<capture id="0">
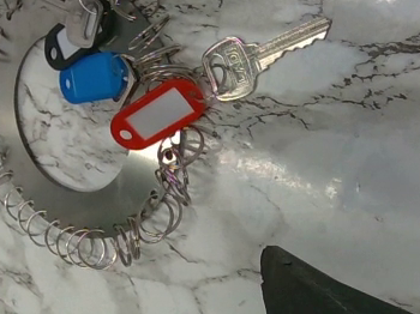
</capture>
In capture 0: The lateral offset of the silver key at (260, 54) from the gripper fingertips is five centimetres to the right.
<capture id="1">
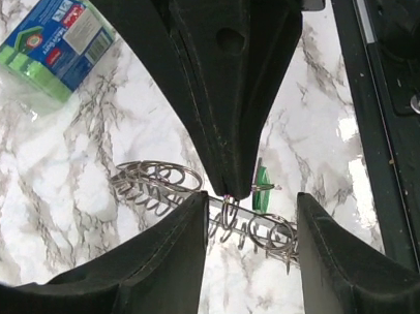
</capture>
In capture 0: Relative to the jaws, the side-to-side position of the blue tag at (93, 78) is two centimetres to the left.
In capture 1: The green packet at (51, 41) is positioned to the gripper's left.
